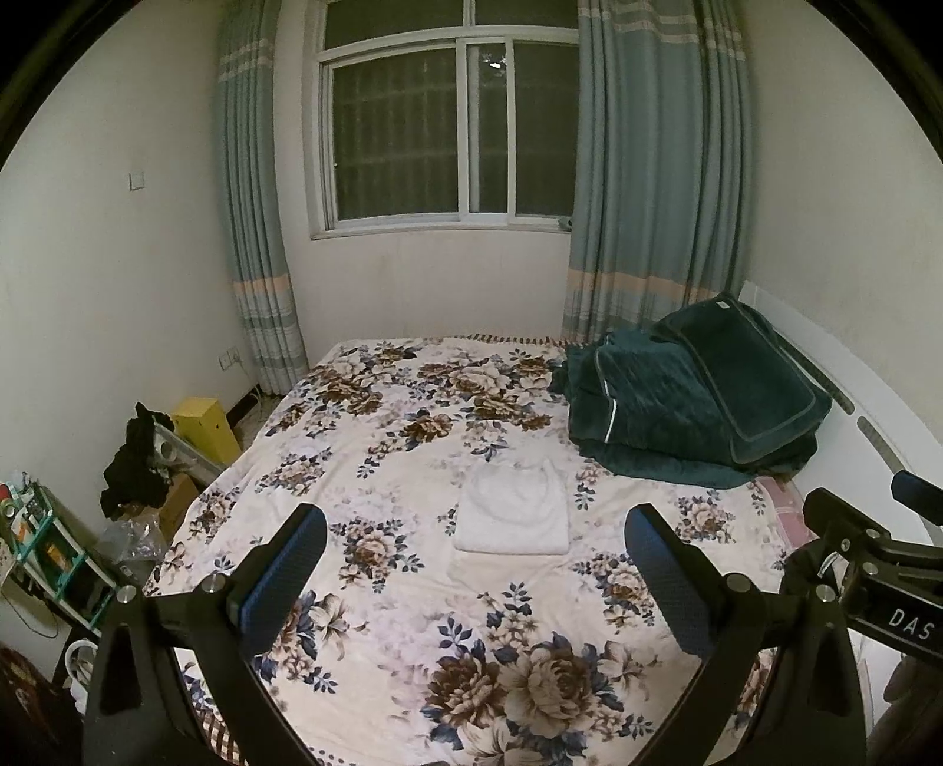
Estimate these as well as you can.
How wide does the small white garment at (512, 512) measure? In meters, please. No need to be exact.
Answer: Best guess: 0.26 meters.
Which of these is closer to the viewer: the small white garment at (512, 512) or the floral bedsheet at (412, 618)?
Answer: Pretty sure it's the floral bedsheet.
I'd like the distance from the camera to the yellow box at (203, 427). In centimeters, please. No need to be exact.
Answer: Roughly 139 centimeters from the viewpoint.
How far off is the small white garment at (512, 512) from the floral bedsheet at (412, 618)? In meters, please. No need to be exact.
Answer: Straight line: 0.34 meters.
